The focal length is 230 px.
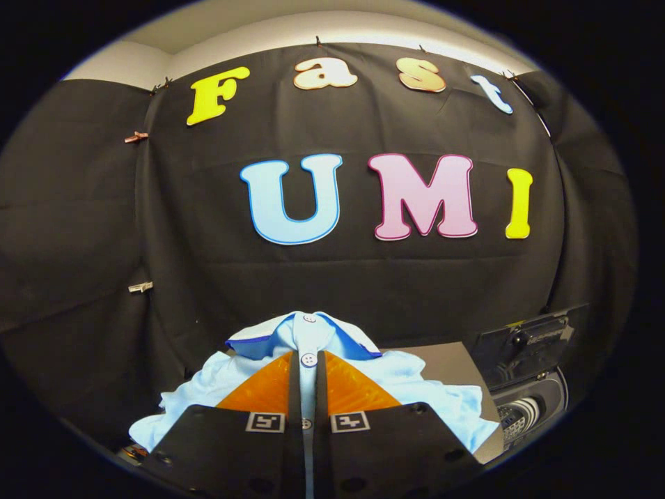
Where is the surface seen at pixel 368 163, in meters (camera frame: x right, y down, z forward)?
(0.117, -0.312, 0.671)

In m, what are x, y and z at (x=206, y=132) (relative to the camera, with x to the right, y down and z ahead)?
(-0.451, -0.510, 0.647)

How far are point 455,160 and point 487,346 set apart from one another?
848 mm

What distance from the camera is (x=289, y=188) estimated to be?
0.691 meters

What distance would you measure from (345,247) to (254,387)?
0.641 metres

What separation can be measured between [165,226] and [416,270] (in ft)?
3.129

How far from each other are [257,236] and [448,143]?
0.763 m

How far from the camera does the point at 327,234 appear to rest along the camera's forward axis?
714mm

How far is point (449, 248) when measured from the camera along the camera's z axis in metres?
0.692

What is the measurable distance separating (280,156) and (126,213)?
67.1cm

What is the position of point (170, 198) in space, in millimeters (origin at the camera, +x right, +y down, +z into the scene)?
(-619, -236, 702)

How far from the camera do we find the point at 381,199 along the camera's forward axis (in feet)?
2.258

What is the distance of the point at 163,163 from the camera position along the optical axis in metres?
0.670

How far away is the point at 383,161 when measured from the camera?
66.6 cm

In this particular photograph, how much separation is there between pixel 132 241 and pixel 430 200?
1120 mm

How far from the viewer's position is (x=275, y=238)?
28.42 inches

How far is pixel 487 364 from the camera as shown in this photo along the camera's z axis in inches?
28.84

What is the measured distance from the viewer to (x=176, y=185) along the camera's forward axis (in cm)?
69.0
